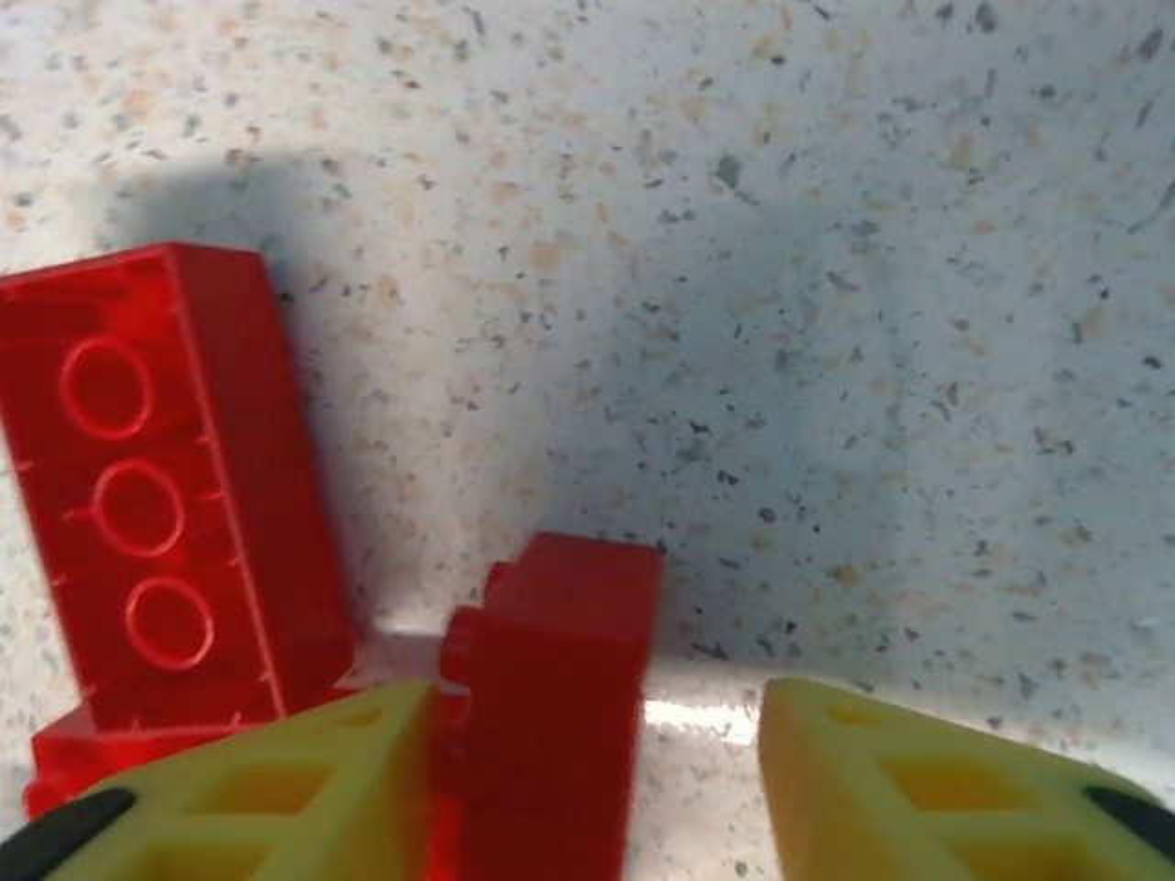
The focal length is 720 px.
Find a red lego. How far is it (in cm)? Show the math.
Location: (553, 659)
Edges: (469, 702), (638, 725)
Span in pixels = √((638 − 469)² + (725 − 702)²) = 171 px
Actual span ≈ 1.9 cm
Depth = focal length × actual span / span in pixels = 720 × 1.9 / 171 = 8.0 cm
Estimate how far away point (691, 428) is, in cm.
10.2
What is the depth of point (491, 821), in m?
0.083
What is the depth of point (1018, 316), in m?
0.093
